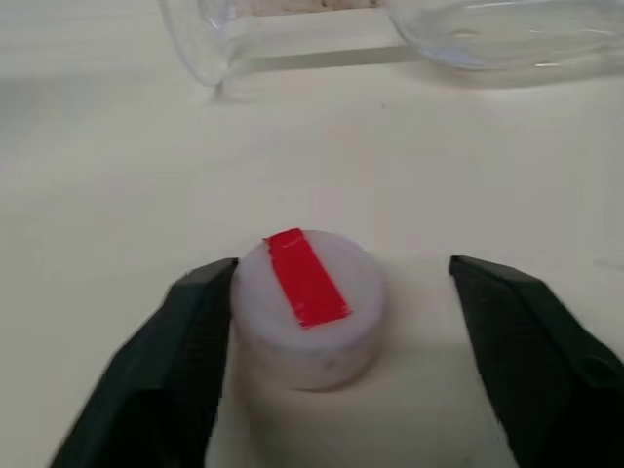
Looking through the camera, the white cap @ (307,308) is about 8 centimeters away.
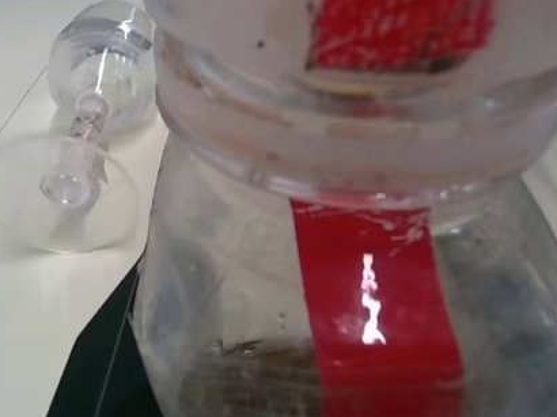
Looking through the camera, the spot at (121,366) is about 6 centimeters away.
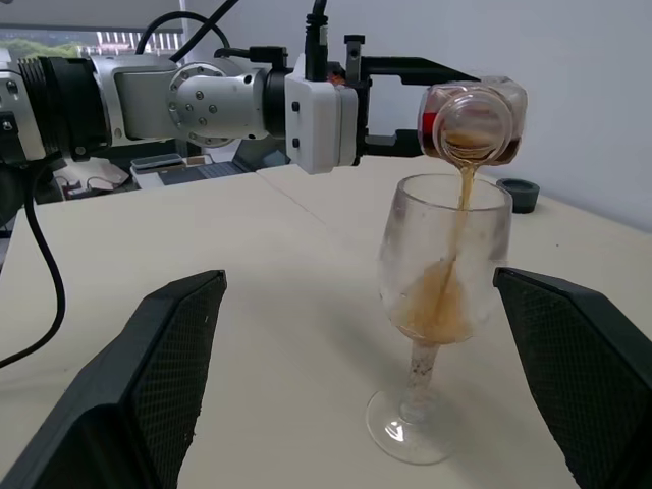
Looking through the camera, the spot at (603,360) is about 7 centimeters away.
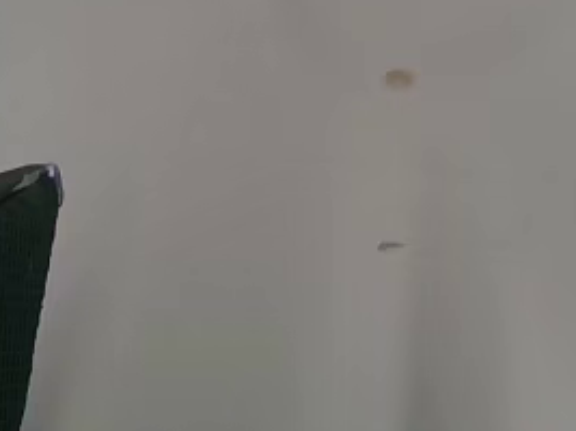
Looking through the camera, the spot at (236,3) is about 29 centimeters away.
